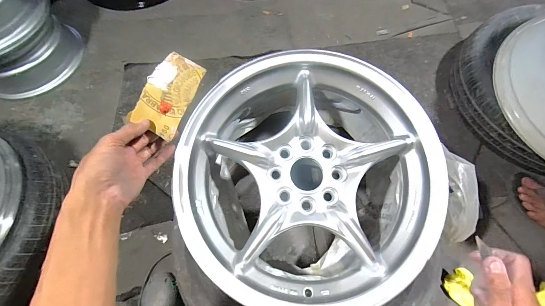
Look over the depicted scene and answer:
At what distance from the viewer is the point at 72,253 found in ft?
0.878

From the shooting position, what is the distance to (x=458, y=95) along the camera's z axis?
30.91 inches

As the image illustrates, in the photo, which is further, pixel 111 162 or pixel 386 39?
pixel 386 39

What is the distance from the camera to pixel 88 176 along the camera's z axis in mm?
302

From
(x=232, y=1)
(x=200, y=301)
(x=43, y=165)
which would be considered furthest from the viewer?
(x=232, y=1)

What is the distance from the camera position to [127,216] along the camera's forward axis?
0.724 m

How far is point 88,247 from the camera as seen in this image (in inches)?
10.92

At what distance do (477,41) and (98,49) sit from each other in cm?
124.2

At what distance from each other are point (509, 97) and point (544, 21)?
0.637ft

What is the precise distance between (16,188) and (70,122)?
322 mm

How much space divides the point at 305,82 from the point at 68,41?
97.6 cm

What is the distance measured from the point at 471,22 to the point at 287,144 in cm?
93.7

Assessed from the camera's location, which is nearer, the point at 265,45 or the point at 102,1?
the point at 265,45

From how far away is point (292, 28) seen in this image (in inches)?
39.79

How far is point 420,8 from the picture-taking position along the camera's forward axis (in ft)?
3.252

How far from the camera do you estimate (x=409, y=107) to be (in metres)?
0.435

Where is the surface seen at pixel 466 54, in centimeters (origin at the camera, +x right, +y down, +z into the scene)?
(54.6, -27.8, 76.9)

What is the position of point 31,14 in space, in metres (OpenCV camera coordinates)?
(-0.749, -0.431, 0.849)

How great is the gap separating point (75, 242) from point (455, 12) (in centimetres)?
125.2

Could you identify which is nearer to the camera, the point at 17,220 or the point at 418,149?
the point at 418,149

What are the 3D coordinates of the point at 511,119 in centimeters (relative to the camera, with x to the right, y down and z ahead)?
(58.5, -8.2, 67.0)

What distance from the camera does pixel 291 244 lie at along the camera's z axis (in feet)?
2.275

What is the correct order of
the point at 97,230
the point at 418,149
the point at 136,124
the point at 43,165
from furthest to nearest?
the point at 43,165, the point at 418,149, the point at 136,124, the point at 97,230
